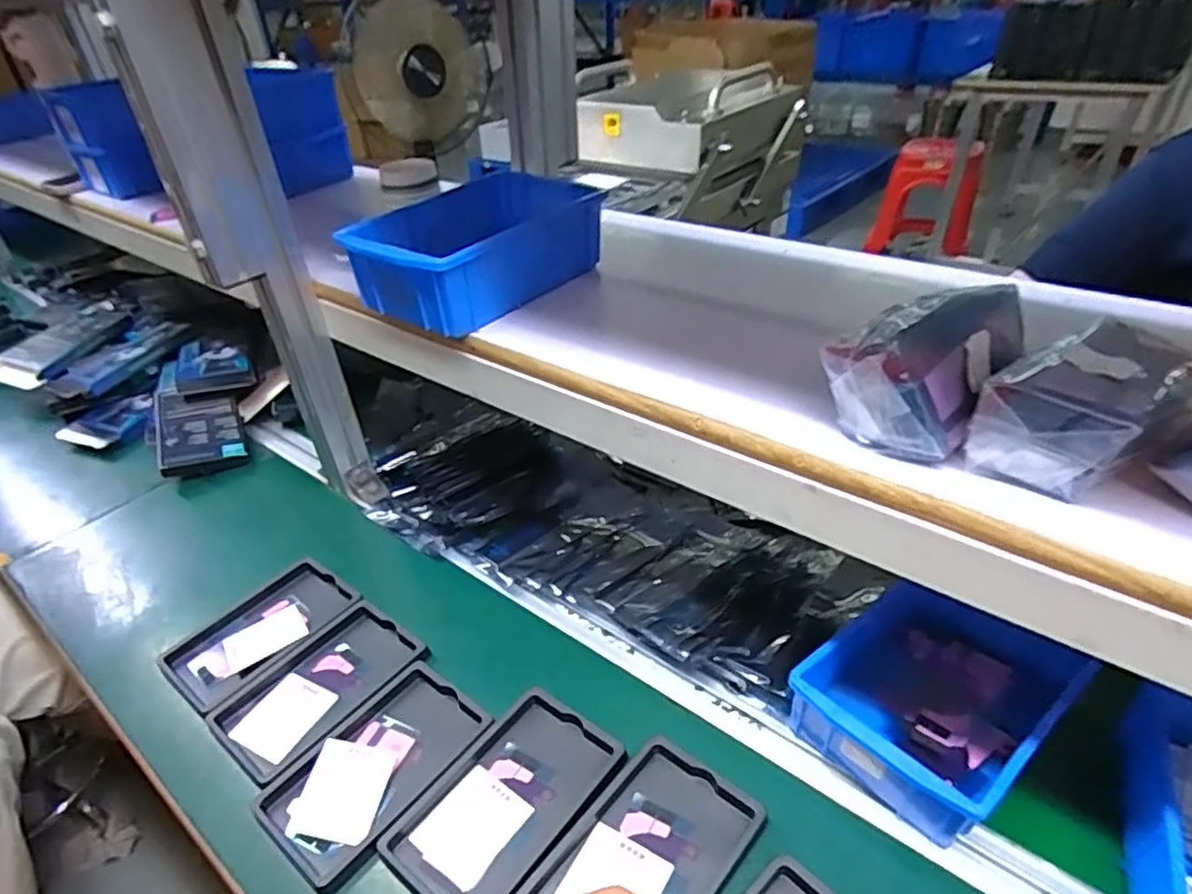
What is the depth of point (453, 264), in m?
0.54
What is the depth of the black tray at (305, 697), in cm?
56.4
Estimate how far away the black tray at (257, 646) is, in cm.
61.5
